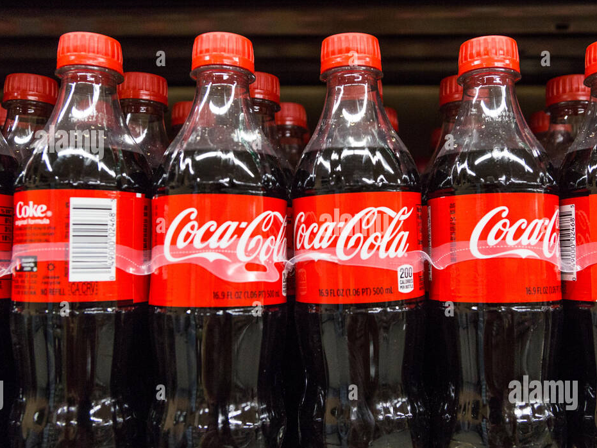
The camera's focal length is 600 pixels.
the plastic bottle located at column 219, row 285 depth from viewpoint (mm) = 278
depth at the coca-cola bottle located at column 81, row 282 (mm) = 280
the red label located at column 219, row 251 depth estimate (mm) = 277
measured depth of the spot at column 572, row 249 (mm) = 309
